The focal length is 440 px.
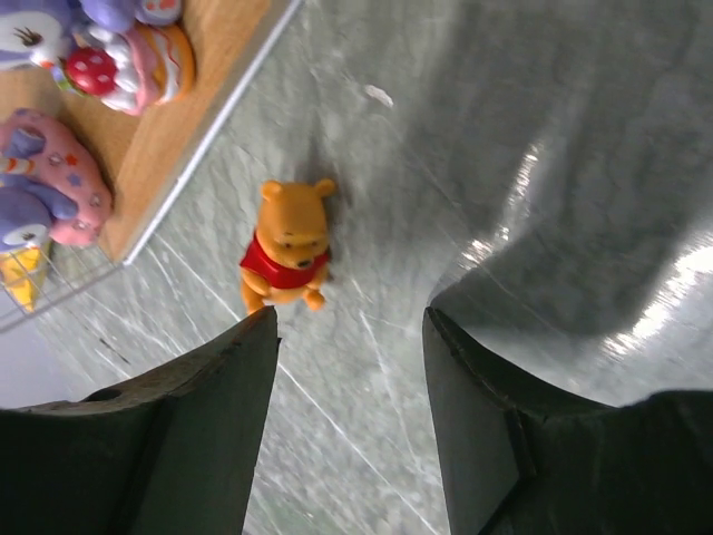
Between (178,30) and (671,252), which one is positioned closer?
(671,252)

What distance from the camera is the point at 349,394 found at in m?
0.209

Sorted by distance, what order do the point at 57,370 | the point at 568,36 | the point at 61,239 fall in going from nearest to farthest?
the point at 568,36
the point at 61,239
the point at 57,370

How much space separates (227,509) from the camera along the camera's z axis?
9.5 centimetres

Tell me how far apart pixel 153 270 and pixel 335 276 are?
150 millimetres

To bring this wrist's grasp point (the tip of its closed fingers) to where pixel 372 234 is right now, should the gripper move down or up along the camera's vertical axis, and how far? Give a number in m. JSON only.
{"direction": "up", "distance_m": 0.029}

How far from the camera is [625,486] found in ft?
0.126

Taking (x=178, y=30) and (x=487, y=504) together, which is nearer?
(x=487, y=504)

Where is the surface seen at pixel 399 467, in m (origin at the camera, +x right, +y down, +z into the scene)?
(0.017, 0.102, 0.219)

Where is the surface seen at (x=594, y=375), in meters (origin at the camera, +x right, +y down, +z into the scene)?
(0.067, 0.032, 0.126)

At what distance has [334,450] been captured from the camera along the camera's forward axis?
25.2cm

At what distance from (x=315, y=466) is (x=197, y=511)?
217 mm

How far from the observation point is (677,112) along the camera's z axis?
8.4cm

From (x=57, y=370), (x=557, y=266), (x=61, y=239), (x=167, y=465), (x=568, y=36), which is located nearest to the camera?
(x=167, y=465)

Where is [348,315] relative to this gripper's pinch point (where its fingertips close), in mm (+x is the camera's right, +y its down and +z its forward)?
(-2, 2, 28)

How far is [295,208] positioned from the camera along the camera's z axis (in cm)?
13.7

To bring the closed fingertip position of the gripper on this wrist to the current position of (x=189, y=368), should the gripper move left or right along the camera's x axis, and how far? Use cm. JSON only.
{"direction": "left", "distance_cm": 3.1}

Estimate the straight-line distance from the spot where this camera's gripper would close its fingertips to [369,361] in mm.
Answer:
43

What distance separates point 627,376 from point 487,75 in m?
0.089

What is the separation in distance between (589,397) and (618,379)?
12 mm

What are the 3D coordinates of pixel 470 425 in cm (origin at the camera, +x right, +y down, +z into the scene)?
(1.9, 2.9, 7.9)

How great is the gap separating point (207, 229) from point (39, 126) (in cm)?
8.0

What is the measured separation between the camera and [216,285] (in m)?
0.227

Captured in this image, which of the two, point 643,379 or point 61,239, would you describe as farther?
point 61,239

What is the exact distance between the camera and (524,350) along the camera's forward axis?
0.136 m

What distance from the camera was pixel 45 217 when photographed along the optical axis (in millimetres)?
185

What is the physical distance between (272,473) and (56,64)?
0.308 metres
